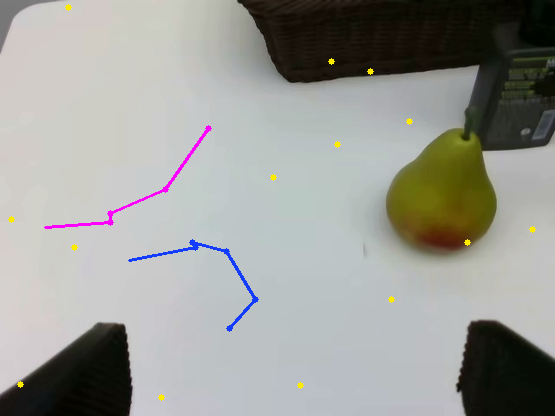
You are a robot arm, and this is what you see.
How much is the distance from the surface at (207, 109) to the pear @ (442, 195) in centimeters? Approx. 22.9 centimeters
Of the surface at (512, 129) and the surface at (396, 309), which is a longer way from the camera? The surface at (512, 129)
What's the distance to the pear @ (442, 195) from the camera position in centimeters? Approx. 32.7 centimeters
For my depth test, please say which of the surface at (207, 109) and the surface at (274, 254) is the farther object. The surface at (207, 109)
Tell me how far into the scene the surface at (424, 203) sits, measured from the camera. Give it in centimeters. Approx. 33.5 centimeters
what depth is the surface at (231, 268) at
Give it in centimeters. Approx. 36.5 centimeters
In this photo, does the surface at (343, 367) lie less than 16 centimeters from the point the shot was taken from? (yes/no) No
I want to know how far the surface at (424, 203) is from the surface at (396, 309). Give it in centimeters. Approx. 7.1 centimeters
